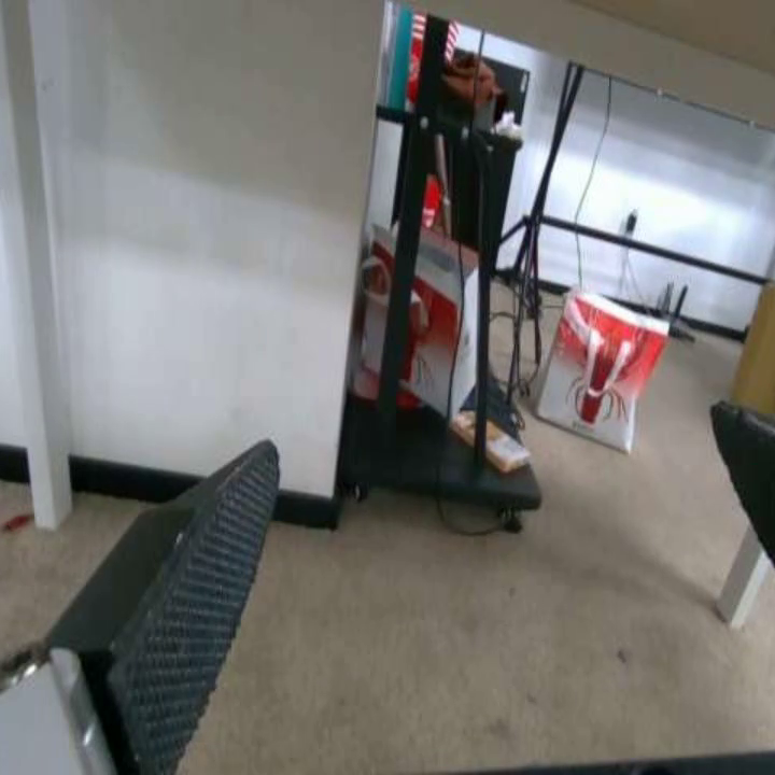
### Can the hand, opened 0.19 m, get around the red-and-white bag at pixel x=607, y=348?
no

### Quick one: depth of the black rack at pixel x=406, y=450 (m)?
1.05 m

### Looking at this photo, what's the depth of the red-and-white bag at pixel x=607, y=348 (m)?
1.42 m

